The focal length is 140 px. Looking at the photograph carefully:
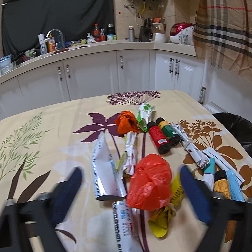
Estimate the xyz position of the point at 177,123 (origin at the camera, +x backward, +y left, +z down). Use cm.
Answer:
(-28.2, -11.3, -0.6)

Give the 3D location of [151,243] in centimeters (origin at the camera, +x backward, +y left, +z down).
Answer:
(-10.3, -2.6, 12.8)

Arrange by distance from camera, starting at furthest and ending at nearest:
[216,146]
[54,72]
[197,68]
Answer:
[54,72] > [197,68] > [216,146]

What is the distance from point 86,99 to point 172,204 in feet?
1.268

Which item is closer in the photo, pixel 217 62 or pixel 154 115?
pixel 154 115

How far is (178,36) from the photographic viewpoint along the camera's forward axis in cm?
86.4

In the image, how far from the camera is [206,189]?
7.0 centimetres

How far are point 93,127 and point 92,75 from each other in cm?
88.4

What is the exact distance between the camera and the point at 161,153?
21.1 centimetres

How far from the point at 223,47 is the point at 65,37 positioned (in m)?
1.566

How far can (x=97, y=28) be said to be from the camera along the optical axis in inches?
50.24

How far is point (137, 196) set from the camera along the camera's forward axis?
0.320 feet

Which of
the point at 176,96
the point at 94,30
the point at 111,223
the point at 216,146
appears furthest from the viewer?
the point at 94,30

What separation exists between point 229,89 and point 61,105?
717mm

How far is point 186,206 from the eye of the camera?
13.6 cm

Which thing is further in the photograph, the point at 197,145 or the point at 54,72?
the point at 54,72

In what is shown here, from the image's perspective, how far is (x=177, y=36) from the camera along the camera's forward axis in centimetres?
89.1

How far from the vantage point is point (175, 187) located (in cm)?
13.9

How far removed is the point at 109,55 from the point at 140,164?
103.9 centimetres

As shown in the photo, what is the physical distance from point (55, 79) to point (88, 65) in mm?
291

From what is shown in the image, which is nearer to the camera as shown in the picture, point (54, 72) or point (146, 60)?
point (54, 72)

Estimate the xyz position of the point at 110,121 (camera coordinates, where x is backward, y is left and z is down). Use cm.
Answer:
(-30.5, 3.5, -1.1)

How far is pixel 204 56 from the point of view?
53.3cm
